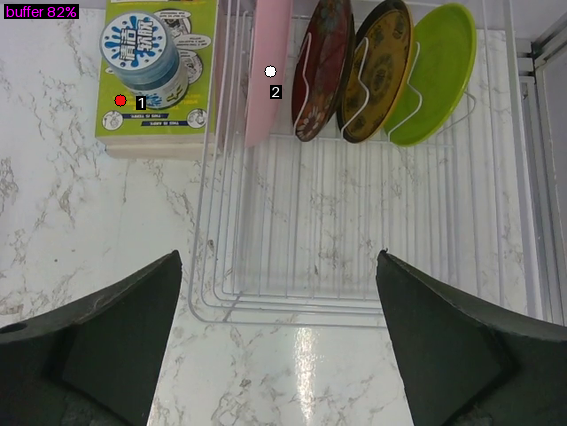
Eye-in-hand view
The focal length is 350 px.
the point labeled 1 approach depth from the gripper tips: 25.8 centimeters
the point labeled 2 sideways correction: 0.6 centimeters to the left
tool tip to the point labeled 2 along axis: 19.5 centimeters
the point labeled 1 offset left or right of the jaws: 17.2 centimeters to the left
